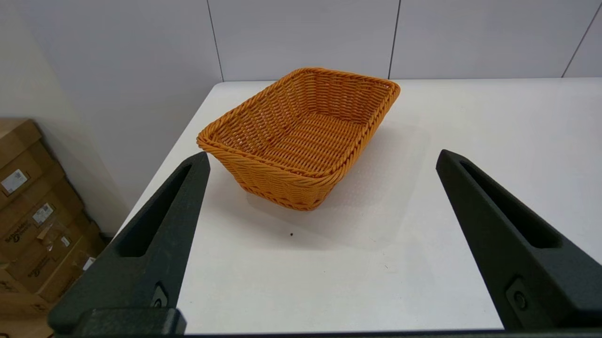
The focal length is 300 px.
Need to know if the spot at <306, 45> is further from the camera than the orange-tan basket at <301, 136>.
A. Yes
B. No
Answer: A. Yes
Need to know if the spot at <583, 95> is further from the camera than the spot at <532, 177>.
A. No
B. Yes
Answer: B. Yes
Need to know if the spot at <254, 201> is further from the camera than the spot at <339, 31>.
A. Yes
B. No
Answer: B. No
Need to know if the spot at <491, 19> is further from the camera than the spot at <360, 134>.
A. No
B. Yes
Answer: B. Yes
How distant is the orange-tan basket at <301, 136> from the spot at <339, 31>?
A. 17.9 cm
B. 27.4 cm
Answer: B. 27.4 cm
